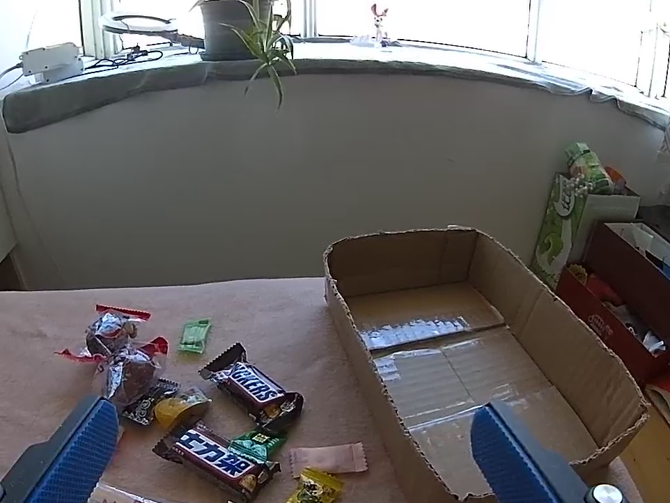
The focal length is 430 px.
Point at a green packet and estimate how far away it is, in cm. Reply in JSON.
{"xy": [255, 444], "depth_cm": 26.0}
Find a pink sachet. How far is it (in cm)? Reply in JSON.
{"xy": [344, 457], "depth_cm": 26.6}
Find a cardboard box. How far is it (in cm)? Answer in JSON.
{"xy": [445, 325], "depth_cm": 36.4}
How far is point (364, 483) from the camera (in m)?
0.25
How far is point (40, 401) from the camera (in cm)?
30.4
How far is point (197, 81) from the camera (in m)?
0.67
